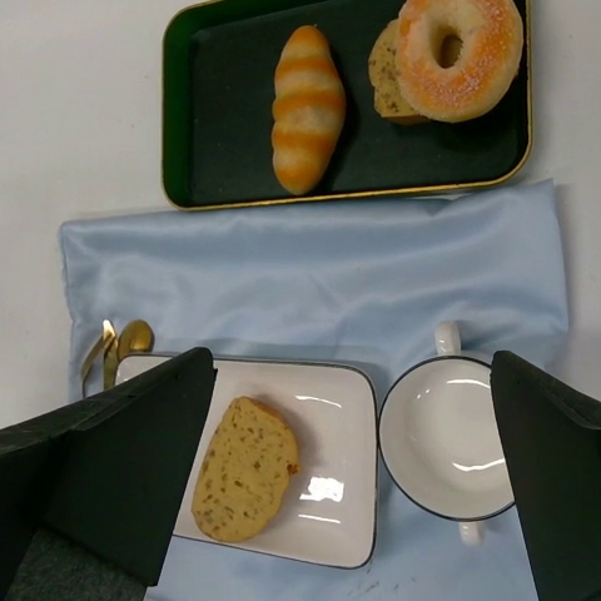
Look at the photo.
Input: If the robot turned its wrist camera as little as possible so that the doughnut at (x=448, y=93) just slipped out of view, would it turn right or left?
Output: left
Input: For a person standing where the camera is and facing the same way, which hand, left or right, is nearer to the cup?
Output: right
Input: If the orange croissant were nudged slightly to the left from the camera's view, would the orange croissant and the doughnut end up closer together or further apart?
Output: further apart
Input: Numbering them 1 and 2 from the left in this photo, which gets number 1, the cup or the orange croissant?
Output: the orange croissant
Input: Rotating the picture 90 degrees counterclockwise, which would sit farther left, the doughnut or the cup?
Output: the doughnut
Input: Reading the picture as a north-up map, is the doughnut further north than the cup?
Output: yes
